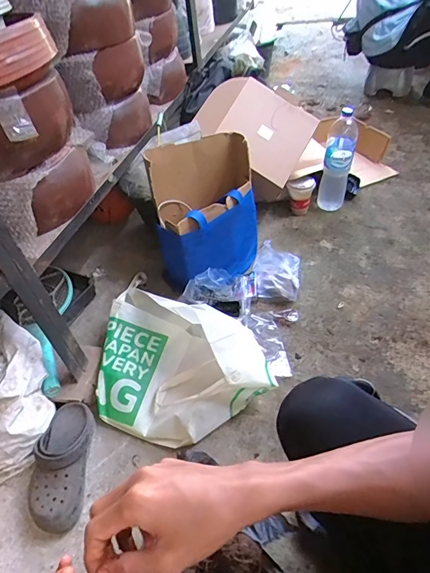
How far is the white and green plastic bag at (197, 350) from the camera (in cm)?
84.4
